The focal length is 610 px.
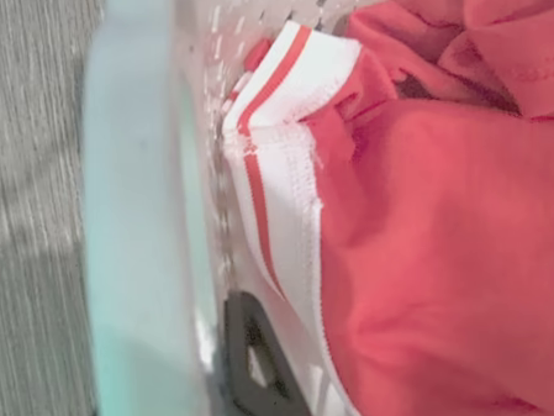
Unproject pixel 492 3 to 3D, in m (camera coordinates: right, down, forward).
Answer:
(0.057, -0.054, 0.168)

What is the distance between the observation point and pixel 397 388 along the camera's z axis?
164 mm

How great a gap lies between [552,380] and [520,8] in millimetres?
101

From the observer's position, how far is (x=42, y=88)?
21.5cm

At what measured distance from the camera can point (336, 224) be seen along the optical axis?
159mm

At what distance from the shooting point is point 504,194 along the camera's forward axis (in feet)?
0.561

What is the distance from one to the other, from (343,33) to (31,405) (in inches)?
6.57

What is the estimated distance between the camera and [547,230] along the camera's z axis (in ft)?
0.562

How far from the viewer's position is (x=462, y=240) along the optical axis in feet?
0.557

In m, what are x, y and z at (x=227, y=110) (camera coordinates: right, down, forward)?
(-0.013, -0.025, 0.156)

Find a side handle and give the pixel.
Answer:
(144, 214)

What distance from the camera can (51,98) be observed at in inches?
8.49

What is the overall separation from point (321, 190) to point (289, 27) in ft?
0.139

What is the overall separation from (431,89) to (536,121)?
0.029 metres

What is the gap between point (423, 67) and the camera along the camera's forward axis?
0.177 metres
